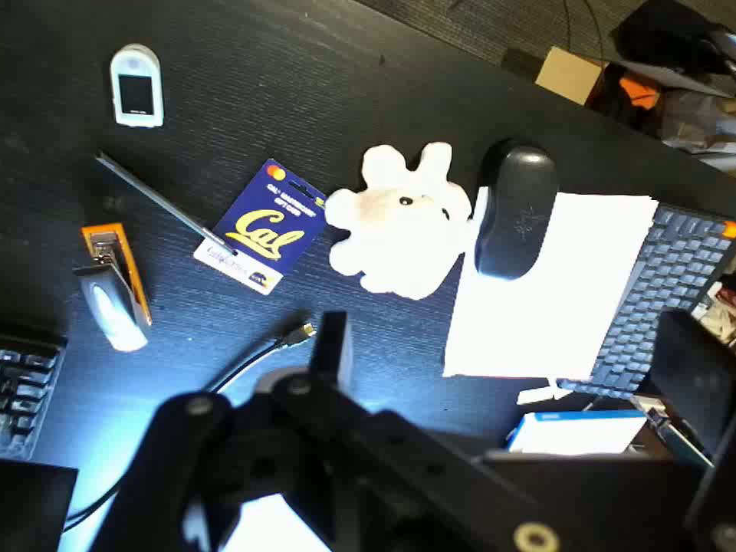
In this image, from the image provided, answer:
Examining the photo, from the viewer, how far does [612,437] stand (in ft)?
3.047

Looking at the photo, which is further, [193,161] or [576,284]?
[576,284]

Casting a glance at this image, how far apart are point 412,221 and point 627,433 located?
643 mm

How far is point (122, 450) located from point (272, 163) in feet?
1.394

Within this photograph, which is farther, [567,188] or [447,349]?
[447,349]

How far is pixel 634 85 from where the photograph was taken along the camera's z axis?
1324 mm

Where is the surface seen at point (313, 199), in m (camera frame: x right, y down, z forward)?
(-0.057, -0.080, 0.592)

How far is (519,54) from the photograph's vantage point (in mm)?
1365

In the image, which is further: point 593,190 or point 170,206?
point 593,190

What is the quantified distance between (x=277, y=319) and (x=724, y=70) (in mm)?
1280

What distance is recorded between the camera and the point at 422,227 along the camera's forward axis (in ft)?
1.769

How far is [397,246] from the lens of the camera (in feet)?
1.798

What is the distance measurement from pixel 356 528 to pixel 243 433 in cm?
2.9

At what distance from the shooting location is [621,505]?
8.4 cm

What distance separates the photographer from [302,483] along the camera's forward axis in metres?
0.118

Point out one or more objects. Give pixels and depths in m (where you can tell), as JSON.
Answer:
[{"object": "cable", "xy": [266, 350]}, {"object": "desk", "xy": [251, 69], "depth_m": 0.513}, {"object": "blue Cal gift card", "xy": [264, 223], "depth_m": 0.594}, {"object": "plush octopus", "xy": [398, 223], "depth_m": 0.538}, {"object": "pen", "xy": [163, 201], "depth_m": 0.554}, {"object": "white pulse oximeter", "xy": [136, 83], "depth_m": 0.480}]

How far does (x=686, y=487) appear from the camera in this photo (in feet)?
0.288

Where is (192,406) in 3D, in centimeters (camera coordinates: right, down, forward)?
(-3.3, 2.4, 10.7)
